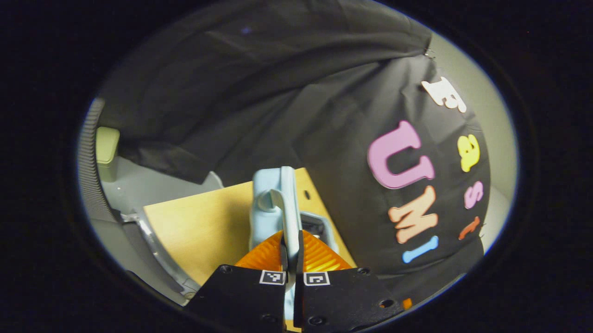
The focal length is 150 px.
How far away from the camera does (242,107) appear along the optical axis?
62.0 centimetres

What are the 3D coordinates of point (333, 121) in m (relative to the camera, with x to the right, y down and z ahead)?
(0.188, -0.282, 0.692)

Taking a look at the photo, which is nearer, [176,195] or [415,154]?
[415,154]

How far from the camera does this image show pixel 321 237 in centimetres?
51.2

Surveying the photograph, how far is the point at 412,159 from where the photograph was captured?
554 millimetres

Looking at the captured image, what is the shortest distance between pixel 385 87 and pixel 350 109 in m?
0.251

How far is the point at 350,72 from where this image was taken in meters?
0.579

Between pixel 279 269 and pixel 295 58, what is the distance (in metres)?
0.694

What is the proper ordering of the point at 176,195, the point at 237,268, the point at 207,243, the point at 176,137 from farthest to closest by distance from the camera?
1. the point at 176,195
2. the point at 176,137
3. the point at 207,243
4. the point at 237,268

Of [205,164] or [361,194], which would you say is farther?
[205,164]

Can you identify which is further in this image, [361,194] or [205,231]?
[361,194]

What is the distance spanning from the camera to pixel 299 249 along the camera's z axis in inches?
3.90

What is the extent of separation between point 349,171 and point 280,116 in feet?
1.607

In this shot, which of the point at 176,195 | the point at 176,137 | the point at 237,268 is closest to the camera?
the point at 237,268

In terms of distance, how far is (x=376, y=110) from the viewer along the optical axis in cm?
59.0

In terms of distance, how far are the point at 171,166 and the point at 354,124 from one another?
41.50 inches

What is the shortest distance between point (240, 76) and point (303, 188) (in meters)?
0.637

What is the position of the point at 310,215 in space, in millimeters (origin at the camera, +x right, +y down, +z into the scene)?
(52, 185, 508)

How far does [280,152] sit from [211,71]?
594 mm

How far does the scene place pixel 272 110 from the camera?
2.359 feet

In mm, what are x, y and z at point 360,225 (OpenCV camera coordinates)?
(352, 340, 710)

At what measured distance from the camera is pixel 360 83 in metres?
0.584

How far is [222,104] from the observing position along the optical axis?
1.752 feet
